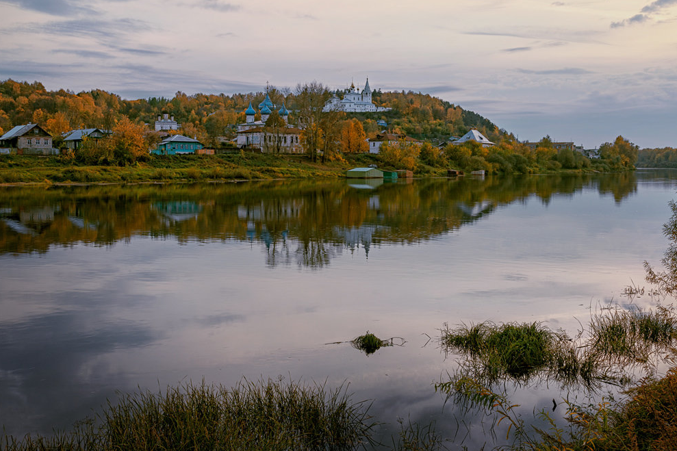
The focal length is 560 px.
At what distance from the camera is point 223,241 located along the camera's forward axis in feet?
67.8

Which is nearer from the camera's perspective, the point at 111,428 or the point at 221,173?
the point at 111,428

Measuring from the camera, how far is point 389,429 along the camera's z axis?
6666 mm

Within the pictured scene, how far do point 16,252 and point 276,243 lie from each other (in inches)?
326

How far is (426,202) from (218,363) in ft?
98.0

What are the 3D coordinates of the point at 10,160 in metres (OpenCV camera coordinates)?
(-30.64, -6.11, 53.12)

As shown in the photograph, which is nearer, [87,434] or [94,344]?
[87,434]

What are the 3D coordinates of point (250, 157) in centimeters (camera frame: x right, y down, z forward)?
(-1102, -849, 7022)

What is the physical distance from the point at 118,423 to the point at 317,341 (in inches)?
164

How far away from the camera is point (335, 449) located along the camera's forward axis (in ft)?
20.5

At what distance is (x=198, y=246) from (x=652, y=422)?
51.9 feet

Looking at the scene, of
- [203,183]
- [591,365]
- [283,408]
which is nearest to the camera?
[283,408]

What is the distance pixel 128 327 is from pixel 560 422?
25.3ft

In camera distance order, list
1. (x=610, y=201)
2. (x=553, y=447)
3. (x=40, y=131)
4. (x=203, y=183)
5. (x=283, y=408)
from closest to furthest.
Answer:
1. (x=553, y=447)
2. (x=283, y=408)
3. (x=610, y=201)
4. (x=203, y=183)
5. (x=40, y=131)

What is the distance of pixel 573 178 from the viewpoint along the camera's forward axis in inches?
3107

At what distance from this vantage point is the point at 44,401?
294 inches

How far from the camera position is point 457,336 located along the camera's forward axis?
31.7 ft

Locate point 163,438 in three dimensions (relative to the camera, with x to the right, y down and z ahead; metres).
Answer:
(-1.82, 2.22, 5.96)

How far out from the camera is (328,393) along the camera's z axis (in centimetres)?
752

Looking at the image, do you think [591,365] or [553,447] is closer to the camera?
[553,447]

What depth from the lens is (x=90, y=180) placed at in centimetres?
4985

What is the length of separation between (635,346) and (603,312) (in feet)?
7.15

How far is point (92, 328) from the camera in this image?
10.6 m
